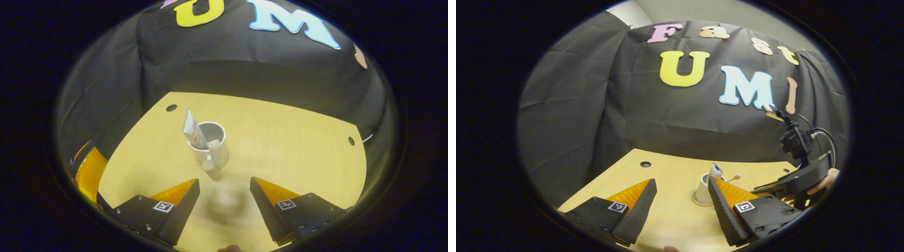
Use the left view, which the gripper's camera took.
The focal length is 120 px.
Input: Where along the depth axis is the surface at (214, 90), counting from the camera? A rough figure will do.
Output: 21 inches
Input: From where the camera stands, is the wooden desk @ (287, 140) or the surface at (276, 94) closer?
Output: the wooden desk @ (287, 140)
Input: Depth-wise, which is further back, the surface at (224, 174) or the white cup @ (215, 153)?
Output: the surface at (224, 174)
